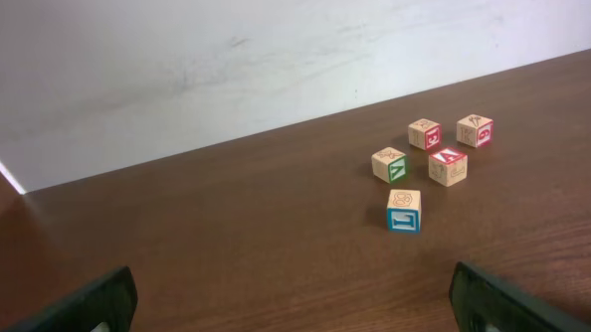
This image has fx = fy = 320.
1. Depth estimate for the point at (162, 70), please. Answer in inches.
22.3 in
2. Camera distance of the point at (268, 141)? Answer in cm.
59.4 cm
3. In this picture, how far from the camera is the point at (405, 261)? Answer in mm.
298 mm
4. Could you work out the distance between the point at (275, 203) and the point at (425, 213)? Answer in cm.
18.5 cm
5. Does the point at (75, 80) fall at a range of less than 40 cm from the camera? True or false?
False
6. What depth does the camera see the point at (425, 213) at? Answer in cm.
34.6 cm
